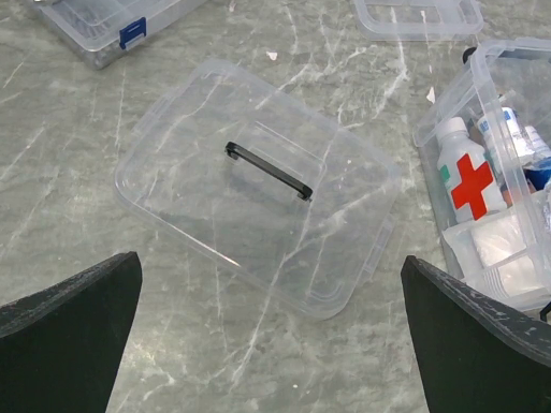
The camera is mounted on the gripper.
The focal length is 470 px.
Behind the point at (226, 247), at a greater camera distance, sits the point at (363, 6), by 4 inches.
The point at (483, 233) is at a depth of 15 inches.
The point at (111, 68) has a depth from the camera of 17 inches.
In this image, the depth of the point at (144, 30) is roughly 16 inches.
The point at (234, 364) sits 14 inches from the camera.
The camera sees the point at (415, 155) at a depth of 18 inches.
